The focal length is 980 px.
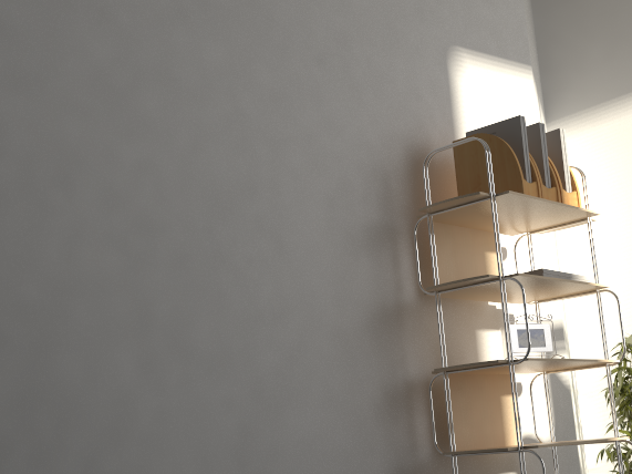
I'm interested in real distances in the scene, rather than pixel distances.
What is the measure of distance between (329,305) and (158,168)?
0.67 metres

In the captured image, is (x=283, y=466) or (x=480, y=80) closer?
(x=283, y=466)

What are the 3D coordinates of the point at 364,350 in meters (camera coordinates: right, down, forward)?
(0.15, 0.34, 2.93)

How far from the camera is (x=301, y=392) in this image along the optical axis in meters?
2.70

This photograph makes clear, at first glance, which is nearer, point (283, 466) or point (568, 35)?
point (283, 466)

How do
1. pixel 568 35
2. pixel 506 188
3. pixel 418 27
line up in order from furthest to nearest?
1. pixel 568 35
2. pixel 418 27
3. pixel 506 188

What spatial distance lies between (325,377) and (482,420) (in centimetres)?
67

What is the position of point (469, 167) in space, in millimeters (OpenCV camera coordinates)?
(501, -224, 3199)

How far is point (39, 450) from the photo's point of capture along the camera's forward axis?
210 cm

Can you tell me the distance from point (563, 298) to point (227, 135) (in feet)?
4.49

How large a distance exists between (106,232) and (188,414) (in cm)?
49

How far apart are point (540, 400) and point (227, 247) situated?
1.54 meters

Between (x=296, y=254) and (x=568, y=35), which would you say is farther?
(x=568, y=35)

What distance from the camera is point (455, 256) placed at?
10.7 feet

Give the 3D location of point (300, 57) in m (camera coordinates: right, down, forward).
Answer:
(-0.05, -0.54, 2.99)

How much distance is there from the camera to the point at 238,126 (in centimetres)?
274

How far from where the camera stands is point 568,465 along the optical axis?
3.63 m

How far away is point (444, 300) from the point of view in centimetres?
327

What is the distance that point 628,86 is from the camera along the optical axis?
4695mm

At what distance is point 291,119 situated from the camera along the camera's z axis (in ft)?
9.53

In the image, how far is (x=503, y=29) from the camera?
3921 mm

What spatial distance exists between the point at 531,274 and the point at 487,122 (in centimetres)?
83

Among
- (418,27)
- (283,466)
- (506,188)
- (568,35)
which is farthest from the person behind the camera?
(568,35)
